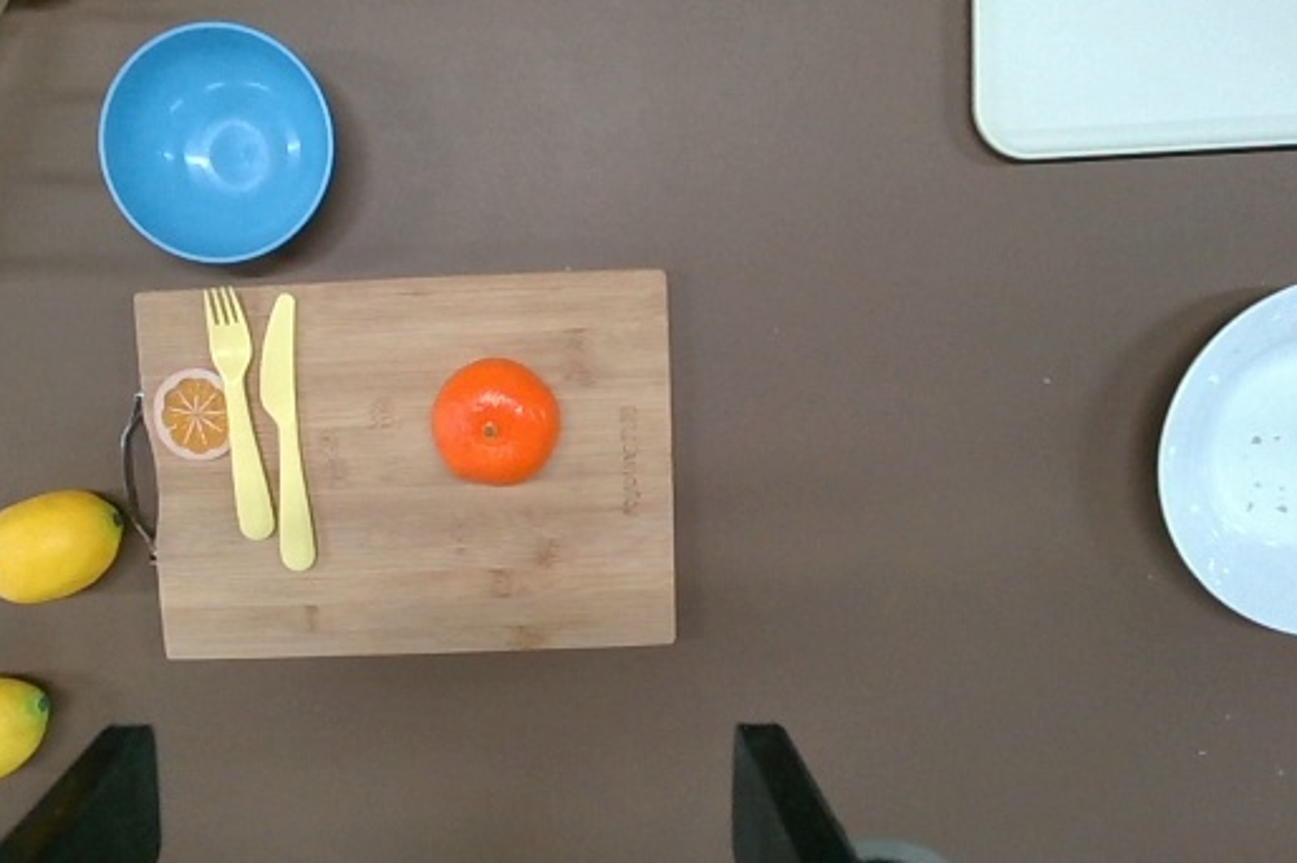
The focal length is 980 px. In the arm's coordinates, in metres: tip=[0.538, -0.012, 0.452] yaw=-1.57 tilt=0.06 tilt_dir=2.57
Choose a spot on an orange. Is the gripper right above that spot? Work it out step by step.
Orange: at (493, 422)
Going straight down, the gripper lands at: (516, 388)
Gap right in the picture ≈ -0.013 m
Gap up in the picture ≈ -0.018 m
Picture right, in the arm's axes = (cos(yaw), sin(yaw)) = (cos(-1.57), sin(-1.57)) = (0.001, -1.000)
Picture up, in the arm's axes = (-sin(yaw), cos(yaw)) = (1.000, 0.001)
Move = gap right × picture right + gap up × picture up = -0.013 × (0.001, -1.000) + (-0.018) × (1.000, 0.001) = (-0.018, 0.013) m
Target = tip + move = (0.538, -0.012) + (-0.018, 0.013) = (0.520, 0.001) m
Distance to move = √((-0.018)² + 0.013²) = 0.022 m
Lined up (within 0.02 m)? 0.022 ≥ 0.02, so no
